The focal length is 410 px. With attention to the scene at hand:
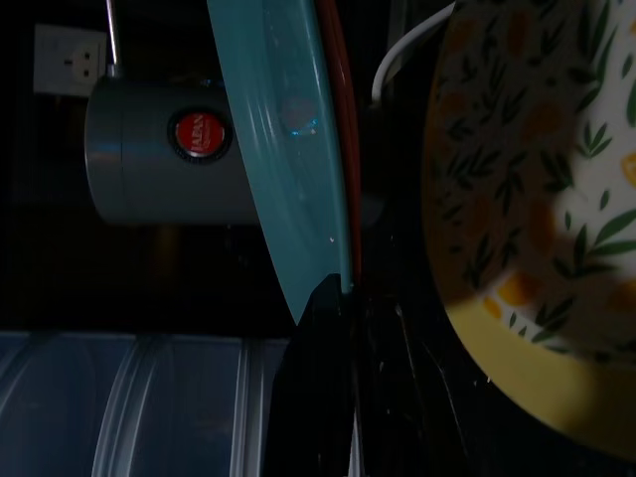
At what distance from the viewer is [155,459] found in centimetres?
33.3

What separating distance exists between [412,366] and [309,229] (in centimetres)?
12.1

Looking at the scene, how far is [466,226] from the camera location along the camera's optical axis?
8.02 inches

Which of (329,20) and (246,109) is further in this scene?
(246,109)

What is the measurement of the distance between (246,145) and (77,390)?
0.290 m

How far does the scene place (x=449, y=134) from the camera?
0.229m

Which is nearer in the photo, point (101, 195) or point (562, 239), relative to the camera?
point (562, 239)

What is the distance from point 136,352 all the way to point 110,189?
16.8cm

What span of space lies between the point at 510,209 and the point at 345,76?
0.120 meters

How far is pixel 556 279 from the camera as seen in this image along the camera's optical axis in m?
0.140

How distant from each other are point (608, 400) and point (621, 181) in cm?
6.5

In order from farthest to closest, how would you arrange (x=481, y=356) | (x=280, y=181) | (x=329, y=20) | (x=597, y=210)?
1. (x=280, y=181)
2. (x=481, y=356)
3. (x=597, y=210)
4. (x=329, y=20)

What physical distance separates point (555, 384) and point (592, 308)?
0.030 metres

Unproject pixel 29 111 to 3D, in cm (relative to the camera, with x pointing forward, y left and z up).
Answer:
(49.7, 36.4, 15.3)

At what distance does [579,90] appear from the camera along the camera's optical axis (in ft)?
0.453

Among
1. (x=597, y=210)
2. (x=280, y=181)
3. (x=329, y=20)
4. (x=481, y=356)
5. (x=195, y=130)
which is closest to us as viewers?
(x=329, y=20)

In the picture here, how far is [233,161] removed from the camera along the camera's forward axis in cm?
31.7

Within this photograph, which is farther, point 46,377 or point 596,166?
point 46,377

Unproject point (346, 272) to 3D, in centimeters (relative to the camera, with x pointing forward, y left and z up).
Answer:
(9.1, -0.6, -0.9)

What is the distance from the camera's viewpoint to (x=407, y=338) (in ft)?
0.248

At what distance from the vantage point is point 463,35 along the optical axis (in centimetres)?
21.9

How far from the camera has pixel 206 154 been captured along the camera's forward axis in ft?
1.024

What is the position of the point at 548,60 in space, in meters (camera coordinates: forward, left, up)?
(0.155, -0.088, 0.068)
